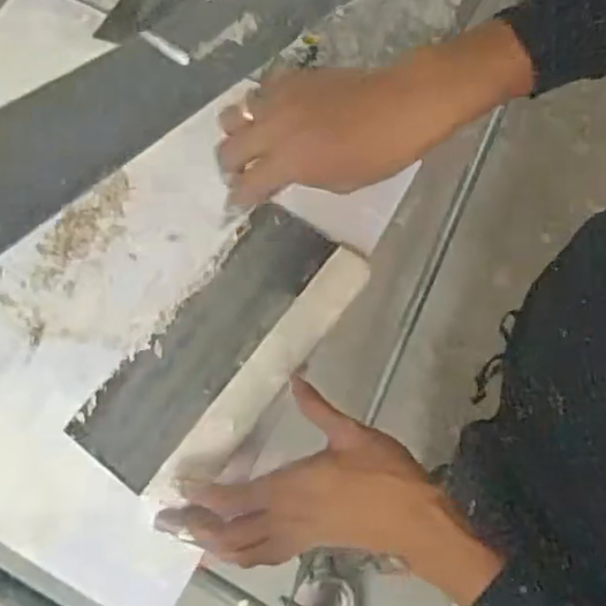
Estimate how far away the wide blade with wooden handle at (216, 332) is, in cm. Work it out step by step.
Edges: (331, 240), (118, 479)
Physical size ≈ 25.4 cm
Size in pixels = √((331 - 118)² + (479 - 240)²) = 320 px
Focal length ≈ 710 px
Depth = focal length · physical size / size in pixels = 710 · 25.4 / 320 = 56.4 cm
